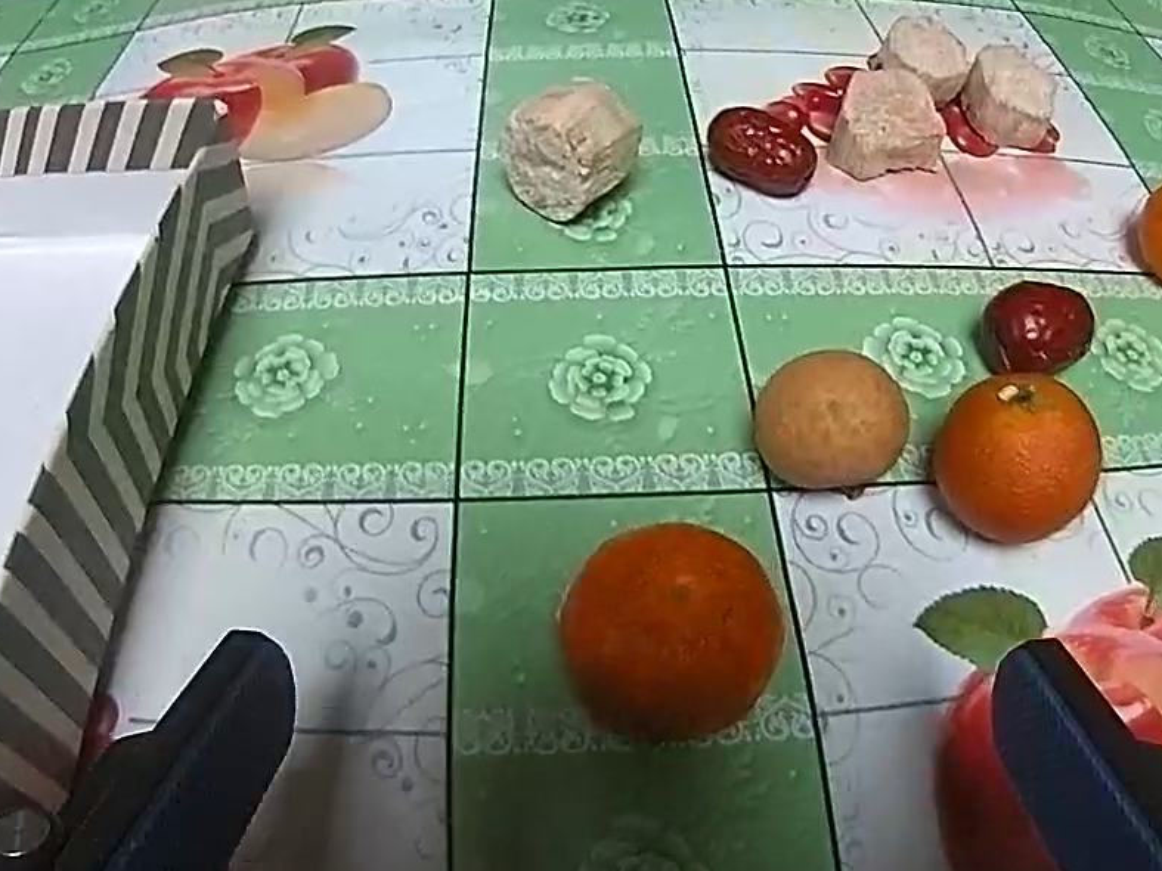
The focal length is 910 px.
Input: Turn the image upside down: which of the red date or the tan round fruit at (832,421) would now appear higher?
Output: the tan round fruit
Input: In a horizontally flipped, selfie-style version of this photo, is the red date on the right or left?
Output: left
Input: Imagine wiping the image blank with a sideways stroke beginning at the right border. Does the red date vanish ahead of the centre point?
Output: yes
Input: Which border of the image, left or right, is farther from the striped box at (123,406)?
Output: right
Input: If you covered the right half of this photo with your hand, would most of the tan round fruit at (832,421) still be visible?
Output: no
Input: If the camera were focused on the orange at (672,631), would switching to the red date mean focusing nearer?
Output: no
